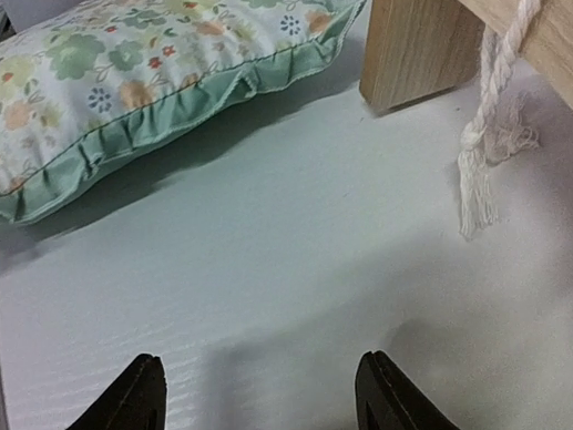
> Which vertical edge of the picture, right or left, is furthest from the bed leg at pixel (422, 36)?
left
> If the image is split into two equal columns numbered 0 and 1 from the right, which holds the bed leg at pixel (422, 36), column 1 or column 0?
column 0
> If a marble started at the pillow at pixel (98, 85) and rolled straight toward the right edge of the photo, would it cross the photo's centre line?
yes
